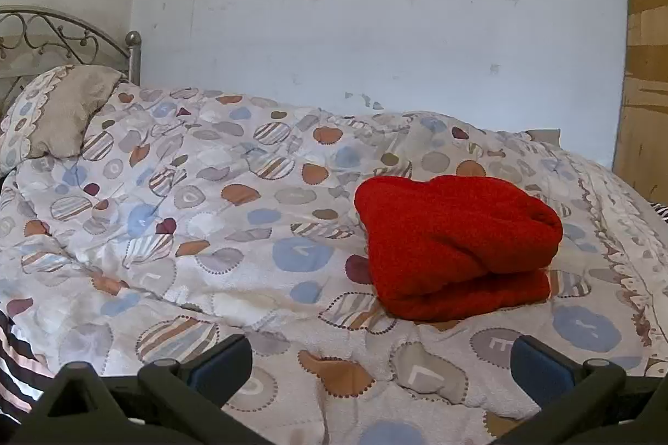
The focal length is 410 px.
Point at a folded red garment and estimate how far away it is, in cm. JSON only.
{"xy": [460, 244], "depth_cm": 34.8}
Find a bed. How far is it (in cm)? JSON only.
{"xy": [170, 211], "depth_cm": 54.8}
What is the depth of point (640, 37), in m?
1.271
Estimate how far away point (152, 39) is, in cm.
156.0
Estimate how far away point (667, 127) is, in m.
1.156
